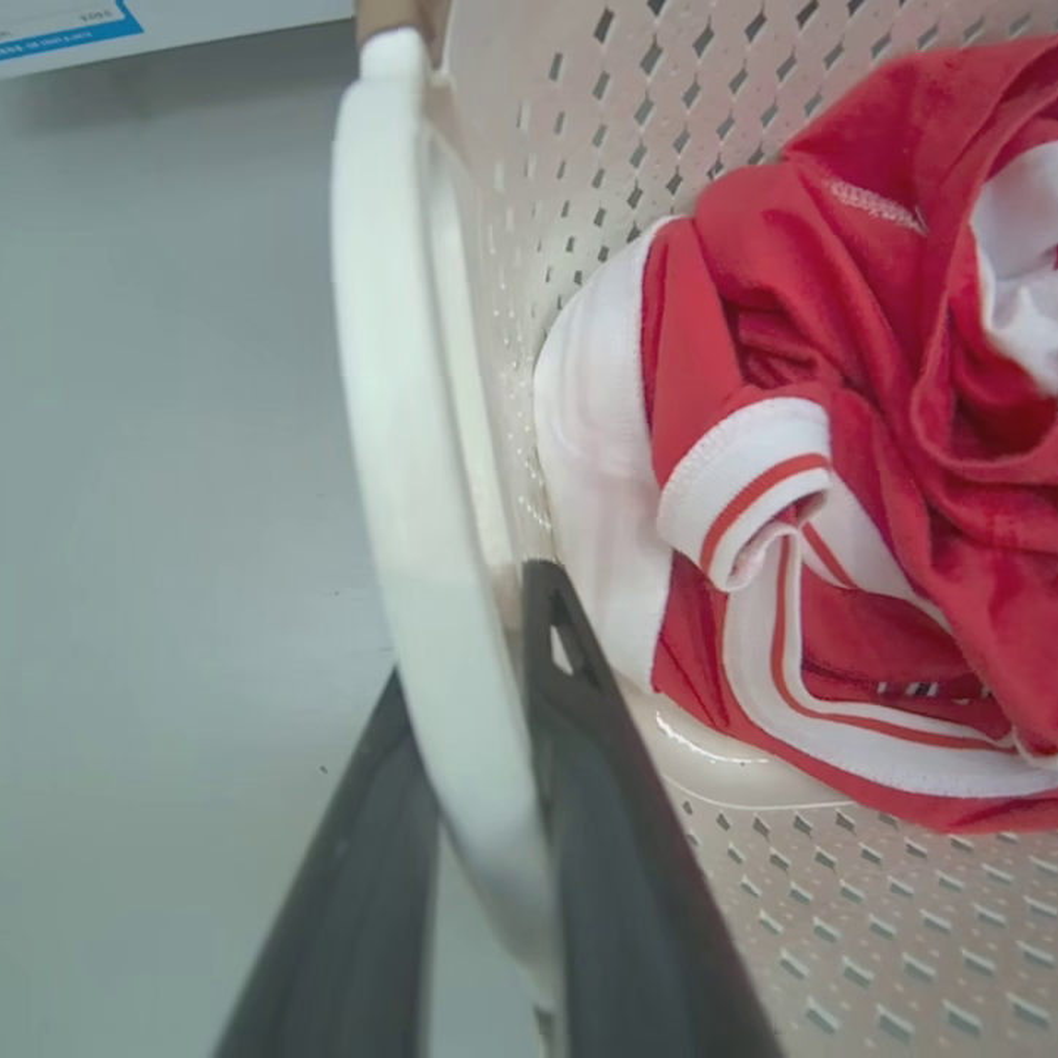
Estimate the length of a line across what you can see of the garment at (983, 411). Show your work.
Actual size ~ 18.6 cm
Edges: (983, 49), (983, 825)
Size in pixels = 825 - 49 = 776 px
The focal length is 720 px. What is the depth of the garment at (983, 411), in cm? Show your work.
Depth = focal length * actual size / size in pixels = 720 * 18.6 / 776 = 17.3 cm
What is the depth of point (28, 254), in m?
0.240
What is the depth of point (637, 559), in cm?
17.1
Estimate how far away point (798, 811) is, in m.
0.201
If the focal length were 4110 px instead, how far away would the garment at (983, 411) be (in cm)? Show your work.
Depth = focal length * actual size / size in pixels = 4110 * 18.6 / 776 = 98.5 cm
